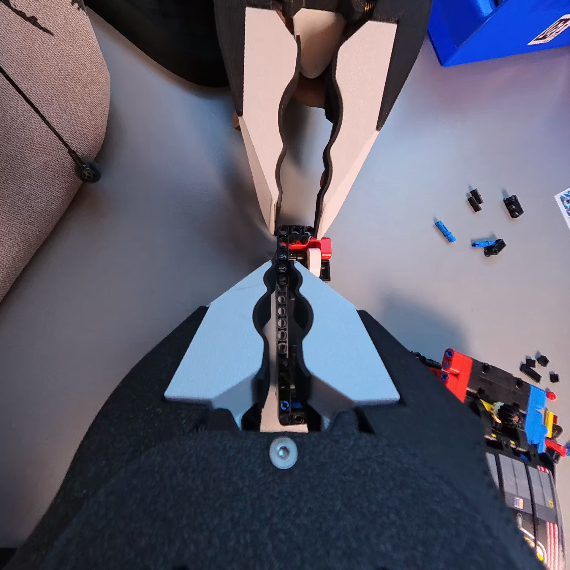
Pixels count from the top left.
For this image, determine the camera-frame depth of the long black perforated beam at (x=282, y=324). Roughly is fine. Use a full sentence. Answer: The long black perforated beam at (x=282, y=324) sits 6 inches from the camera.
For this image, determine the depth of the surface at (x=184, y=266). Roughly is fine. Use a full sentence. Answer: The surface at (x=184, y=266) sits 7 inches from the camera.
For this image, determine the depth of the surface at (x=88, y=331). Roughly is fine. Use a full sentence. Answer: The surface at (x=88, y=331) sits 6 inches from the camera.
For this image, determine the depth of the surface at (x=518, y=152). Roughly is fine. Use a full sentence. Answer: The surface at (x=518, y=152) sits 10 inches from the camera.
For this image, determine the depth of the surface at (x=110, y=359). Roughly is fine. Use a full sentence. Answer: The surface at (x=110, y=359) sits 6 inches from the camera.
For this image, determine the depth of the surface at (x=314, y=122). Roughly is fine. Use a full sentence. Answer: The surface at (x=314, y=122) sits 8 inches from the camera.
